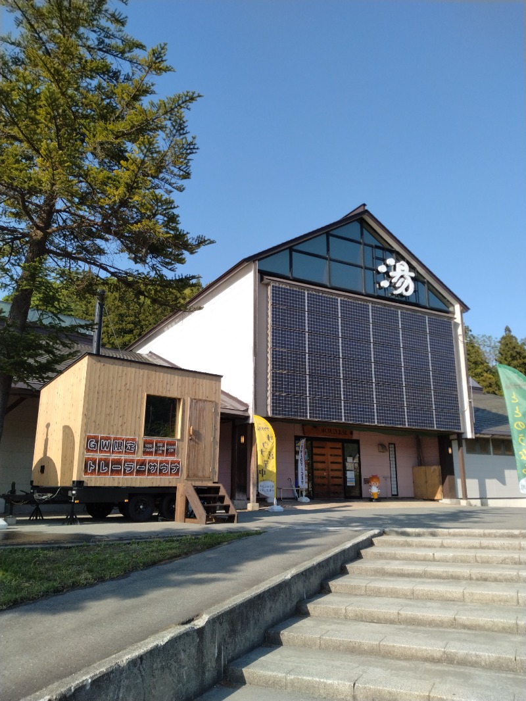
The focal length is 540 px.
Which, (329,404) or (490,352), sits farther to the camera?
(490,352)

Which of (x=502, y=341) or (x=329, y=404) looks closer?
(x=329, y=404)

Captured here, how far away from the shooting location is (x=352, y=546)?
752 centimetres

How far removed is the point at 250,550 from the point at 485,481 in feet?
62.6

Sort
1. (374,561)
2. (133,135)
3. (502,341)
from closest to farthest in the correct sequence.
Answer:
(374,561) < (133,135) < (502,341)

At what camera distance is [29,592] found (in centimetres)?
493

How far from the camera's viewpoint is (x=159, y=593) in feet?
17.1

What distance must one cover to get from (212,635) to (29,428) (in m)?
14.3

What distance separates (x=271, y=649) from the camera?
16.0 ft

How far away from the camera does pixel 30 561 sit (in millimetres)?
6199

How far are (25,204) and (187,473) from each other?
713 cm

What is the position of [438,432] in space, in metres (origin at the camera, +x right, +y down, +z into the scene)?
(7.29, 3.41, 22.45)

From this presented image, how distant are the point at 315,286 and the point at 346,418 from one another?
16.2 ft

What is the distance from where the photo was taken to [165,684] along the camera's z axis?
145 inches

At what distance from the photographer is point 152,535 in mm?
8844

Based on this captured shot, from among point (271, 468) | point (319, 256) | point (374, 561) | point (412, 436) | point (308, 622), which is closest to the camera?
point (308, 622)

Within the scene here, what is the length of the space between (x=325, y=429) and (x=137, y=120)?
47.1ft

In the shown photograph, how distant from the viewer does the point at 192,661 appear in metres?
4.01

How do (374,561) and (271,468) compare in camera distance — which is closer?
(374,561)

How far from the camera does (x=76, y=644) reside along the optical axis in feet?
12.8

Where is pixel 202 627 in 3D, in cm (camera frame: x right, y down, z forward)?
(-47, 212, 414)

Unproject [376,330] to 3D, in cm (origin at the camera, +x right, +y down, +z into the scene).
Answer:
(441, -78, 2100)

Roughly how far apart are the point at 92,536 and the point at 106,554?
1857mm
